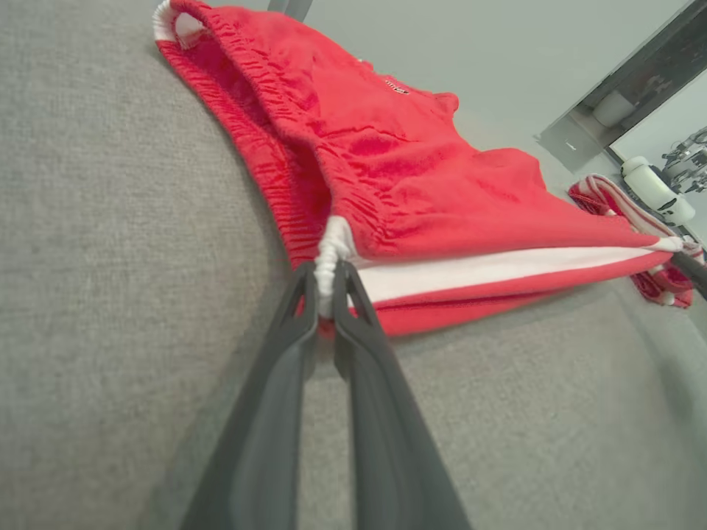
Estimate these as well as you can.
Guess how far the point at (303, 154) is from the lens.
16.3 cm.
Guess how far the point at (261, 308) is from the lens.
12.4 cm.
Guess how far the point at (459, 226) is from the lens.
17.5 cm.
